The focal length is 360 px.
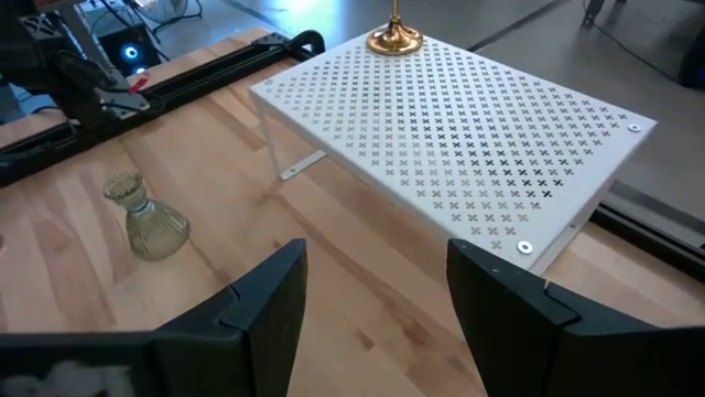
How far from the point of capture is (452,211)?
25.3 cm

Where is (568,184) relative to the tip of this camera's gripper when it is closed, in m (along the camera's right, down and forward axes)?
(0.150, -0.026, 0.152)

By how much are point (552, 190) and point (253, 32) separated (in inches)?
29.26

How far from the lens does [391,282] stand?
14.54 inches

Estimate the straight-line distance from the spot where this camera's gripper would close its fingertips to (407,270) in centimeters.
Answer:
28.0

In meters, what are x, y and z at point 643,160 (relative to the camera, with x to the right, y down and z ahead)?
(1.347, -0.157, 1.623)

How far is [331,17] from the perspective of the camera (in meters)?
2.90

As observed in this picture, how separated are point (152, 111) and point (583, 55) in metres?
2.59

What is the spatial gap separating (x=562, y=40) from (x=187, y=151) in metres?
2.71

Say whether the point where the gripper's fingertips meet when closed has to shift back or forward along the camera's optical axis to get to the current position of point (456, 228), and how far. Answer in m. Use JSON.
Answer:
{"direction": "forward", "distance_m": 0.133}

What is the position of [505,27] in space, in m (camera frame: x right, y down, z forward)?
(1.130, -1.226, 2.595)

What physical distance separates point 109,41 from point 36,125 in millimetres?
1526

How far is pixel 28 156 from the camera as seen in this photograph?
51.4cm

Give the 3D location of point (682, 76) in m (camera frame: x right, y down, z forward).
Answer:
(1.853, -0.657, 1.974)

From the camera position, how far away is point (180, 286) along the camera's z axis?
15.07 inches

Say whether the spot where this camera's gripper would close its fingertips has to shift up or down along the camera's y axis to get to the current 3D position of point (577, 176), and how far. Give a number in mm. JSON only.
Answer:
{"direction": "up", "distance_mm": 32}

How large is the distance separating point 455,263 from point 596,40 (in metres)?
3.00

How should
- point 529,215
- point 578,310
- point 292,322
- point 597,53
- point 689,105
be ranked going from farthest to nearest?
point 597,53, point 689,105, point 529,215, point 292,322, point 578,310

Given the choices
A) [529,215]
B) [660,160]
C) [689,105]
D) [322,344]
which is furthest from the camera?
[689,105]

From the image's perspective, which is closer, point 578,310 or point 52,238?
point 578,310

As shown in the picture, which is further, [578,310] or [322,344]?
[322,344]

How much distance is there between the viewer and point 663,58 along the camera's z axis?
85.15 inches

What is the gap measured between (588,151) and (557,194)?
0.06m

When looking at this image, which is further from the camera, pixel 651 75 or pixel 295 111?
pixel 651 75

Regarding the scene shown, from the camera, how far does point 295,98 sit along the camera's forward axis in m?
0.36

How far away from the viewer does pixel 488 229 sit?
0.24 metres

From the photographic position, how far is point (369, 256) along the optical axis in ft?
1.29
